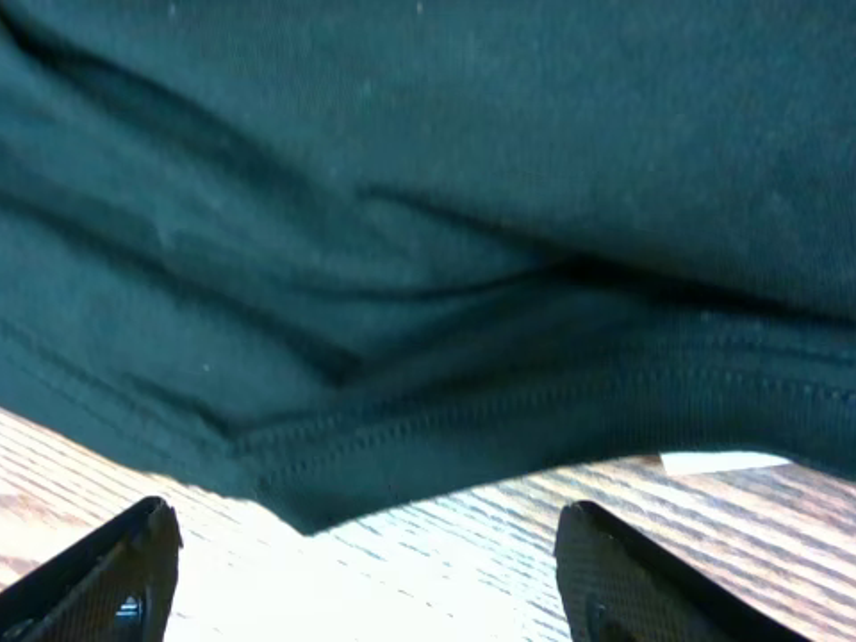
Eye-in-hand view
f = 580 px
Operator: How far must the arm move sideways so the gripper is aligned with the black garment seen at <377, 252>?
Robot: right by 0.2 cm
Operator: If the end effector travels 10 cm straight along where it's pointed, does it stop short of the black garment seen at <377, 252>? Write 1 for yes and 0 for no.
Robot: 0
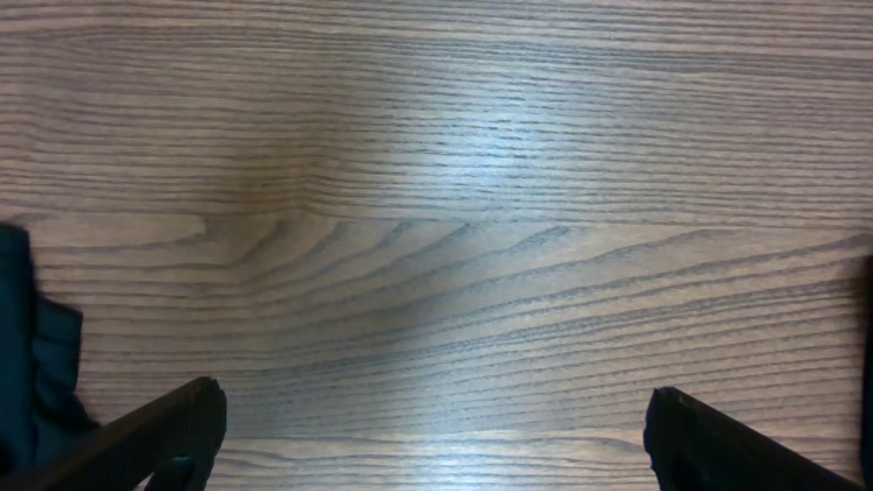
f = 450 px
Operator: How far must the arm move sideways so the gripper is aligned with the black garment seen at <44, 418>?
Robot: left by 19.4 cm
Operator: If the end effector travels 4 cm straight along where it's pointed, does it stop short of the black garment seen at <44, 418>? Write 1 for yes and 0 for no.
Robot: 1
